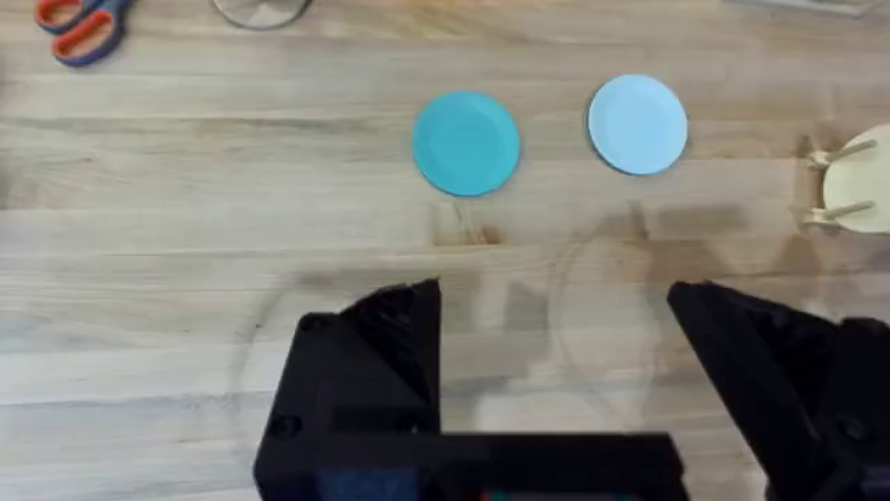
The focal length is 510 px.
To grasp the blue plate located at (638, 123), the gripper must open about 0.116 m.
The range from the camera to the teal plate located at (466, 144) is 0.541 m.
